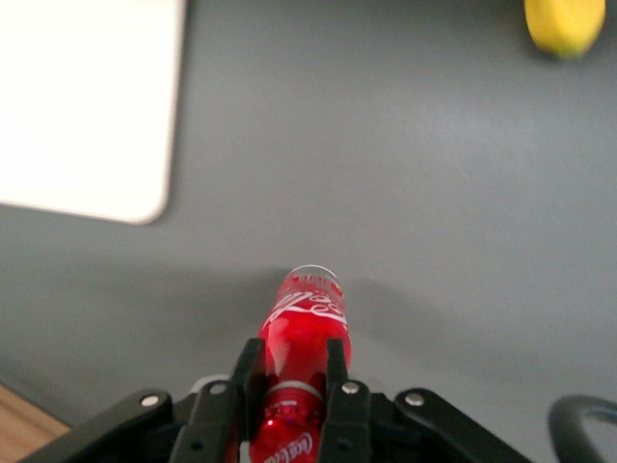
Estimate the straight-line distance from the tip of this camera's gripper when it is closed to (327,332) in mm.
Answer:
21

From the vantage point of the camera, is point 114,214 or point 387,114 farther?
point 114,214

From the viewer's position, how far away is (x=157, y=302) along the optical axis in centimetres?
40.1

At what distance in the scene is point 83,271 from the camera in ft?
1.32

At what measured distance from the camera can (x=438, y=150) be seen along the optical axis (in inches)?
14.55

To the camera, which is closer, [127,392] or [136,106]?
[136,106]

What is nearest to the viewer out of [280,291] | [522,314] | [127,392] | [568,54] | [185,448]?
[185,448]

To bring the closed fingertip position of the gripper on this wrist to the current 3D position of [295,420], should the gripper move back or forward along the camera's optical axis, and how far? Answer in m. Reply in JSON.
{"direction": "back", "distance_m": 0.039}

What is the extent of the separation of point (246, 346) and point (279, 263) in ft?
0.81

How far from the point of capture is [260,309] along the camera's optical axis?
39.5 cm

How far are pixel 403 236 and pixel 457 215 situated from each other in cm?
5.8

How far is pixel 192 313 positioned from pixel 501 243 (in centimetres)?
33.1

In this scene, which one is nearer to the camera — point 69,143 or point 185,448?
point 185,448

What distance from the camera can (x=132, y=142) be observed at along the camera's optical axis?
15.13 inches

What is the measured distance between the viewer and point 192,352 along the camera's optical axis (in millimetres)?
404

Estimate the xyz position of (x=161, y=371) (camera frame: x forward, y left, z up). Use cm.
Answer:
(40.8, 16.8, -15.5)

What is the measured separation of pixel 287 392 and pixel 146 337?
0.34m

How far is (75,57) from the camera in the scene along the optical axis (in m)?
0.38

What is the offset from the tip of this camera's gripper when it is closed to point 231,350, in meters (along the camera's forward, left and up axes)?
(0.246, 0.078, -0.075)

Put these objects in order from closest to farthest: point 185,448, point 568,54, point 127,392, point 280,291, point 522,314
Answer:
point 185,448 → point 280,291 → point 568,54 → point 522,314 → point 127,392

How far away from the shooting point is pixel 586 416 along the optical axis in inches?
15.17

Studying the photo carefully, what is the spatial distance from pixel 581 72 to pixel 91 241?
1.732ft

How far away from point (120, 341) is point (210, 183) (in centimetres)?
20.3

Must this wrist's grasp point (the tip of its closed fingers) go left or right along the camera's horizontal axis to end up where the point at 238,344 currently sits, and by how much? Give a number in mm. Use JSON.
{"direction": "left", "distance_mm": 71}

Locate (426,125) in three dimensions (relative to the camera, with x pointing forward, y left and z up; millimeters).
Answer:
(368, -113, 105)

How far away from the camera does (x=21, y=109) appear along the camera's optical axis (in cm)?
38.8

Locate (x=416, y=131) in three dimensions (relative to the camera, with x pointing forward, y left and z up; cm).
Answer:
(36.9, -10.3, 10.0)
